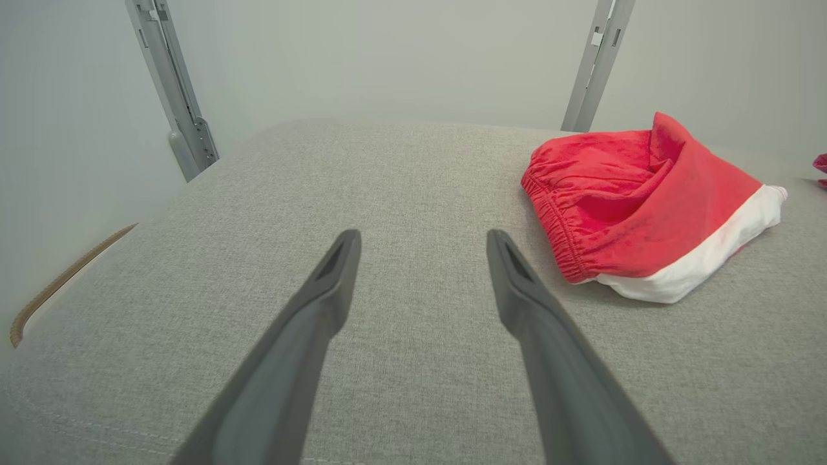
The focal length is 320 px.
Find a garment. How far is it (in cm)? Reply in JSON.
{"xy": [650, 208], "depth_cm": 21.3}
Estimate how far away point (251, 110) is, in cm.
83.5
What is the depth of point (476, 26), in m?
0.690
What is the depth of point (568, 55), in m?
0.709
